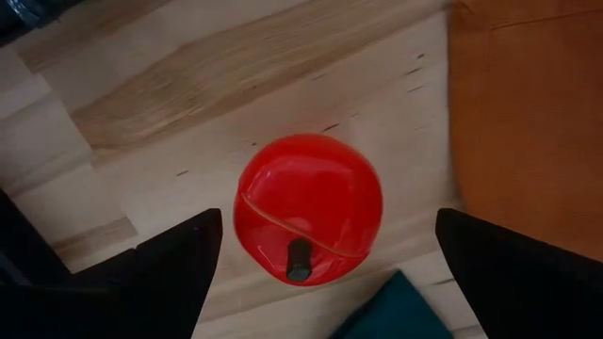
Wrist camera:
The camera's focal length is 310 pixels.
Relative to my fingers, the short dark stem is on my left.
By my estimate, the short dark stem is 9 cm from the camera.
